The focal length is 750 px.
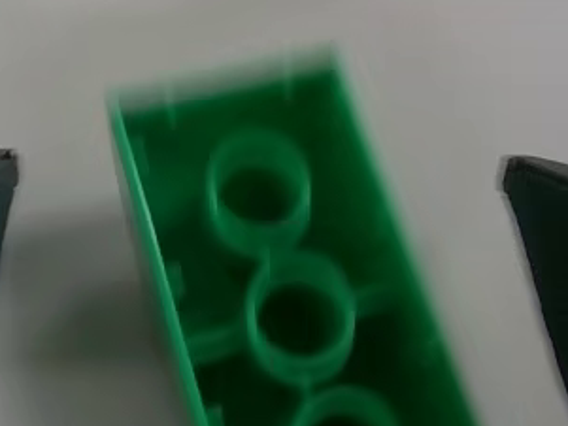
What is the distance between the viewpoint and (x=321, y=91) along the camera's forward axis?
0.332 ft

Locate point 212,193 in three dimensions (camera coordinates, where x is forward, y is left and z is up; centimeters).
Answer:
(9.5, 0.9, 0.3)

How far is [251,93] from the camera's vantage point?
0.325 ft

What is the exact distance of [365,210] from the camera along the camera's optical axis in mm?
99

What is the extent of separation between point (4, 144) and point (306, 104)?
0.140ft

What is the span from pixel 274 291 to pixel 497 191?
1.40 inches

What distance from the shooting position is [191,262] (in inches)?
3.82

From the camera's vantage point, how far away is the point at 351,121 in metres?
0.100

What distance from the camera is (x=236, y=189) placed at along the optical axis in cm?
9.8

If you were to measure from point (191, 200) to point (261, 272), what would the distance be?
0.014 metres

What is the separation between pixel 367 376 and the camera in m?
0.097

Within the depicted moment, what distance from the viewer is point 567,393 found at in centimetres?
9.1

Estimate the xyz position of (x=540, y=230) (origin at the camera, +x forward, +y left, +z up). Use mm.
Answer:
(95, -31, -2)

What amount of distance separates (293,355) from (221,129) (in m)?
0.031

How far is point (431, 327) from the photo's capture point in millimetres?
95

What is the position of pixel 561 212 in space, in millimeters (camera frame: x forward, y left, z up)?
(90, -32, 0)
